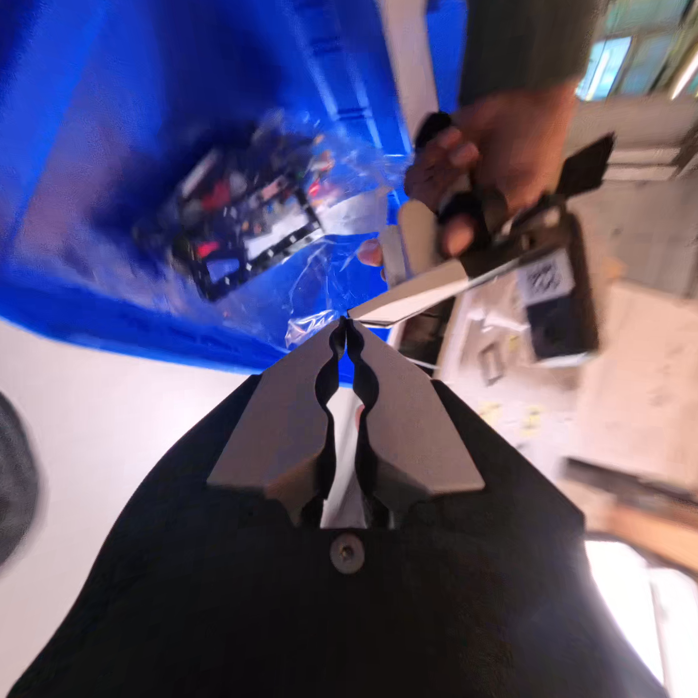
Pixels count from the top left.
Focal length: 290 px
The distance between the lens and the surface at (545,259) is 21 cm.
Seen from the camera, the surface at (36,241) lies at a depth of 14 cm.
The direct distance between the surface at (674,612) and the surface at (545,259) works out to 49 cm.
The z-distance from the camera to the surface at (307,153) is 19 cm.
The surface at (649,239) is at a depth of 384 cm.
A string stretched from the surface at (307,153) to the surface at (649,239) would measure 555 cm.
